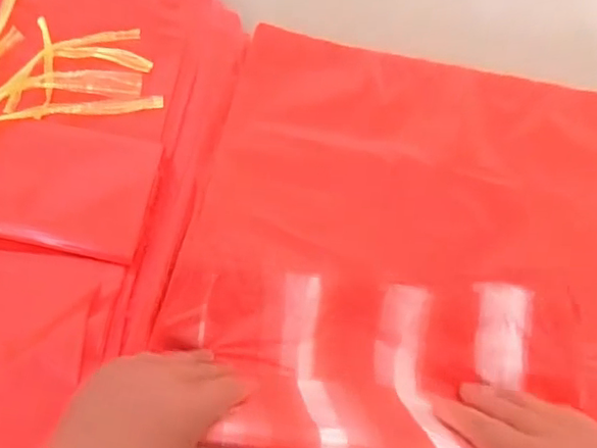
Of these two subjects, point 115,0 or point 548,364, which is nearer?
point 548,364

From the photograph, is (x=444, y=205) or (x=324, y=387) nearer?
(x=324, y=387)

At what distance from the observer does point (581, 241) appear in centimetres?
51.2

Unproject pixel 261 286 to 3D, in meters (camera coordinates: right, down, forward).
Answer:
(-0.030, 0.048, 0.444)

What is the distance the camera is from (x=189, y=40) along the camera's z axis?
21.46 inches

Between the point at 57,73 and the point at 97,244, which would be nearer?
the point at 97,244

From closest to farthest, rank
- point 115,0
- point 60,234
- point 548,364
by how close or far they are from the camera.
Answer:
point 60,234 → point 548,364 → point 115,0

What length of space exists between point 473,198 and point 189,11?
0.296 m

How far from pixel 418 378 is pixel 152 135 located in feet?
0.954

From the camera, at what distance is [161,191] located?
486 mm

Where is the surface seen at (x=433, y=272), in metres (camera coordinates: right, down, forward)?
(0.095, 0.040, 0.480)

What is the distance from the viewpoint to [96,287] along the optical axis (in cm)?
42.9

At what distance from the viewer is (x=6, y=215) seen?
1.389 feet

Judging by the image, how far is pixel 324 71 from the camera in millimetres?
548

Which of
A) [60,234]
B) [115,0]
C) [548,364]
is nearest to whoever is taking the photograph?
[60,234]

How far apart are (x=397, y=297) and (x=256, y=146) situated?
6.63 inches

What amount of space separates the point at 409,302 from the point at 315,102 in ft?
0.633

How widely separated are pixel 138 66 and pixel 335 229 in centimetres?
22.9

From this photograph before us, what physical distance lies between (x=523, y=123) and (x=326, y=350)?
0.250 meters

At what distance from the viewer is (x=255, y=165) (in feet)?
1.641

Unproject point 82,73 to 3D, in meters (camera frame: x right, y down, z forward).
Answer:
(-0.195, -0.136, 0.509)

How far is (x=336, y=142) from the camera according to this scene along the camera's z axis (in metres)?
0.526

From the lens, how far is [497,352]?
475mm
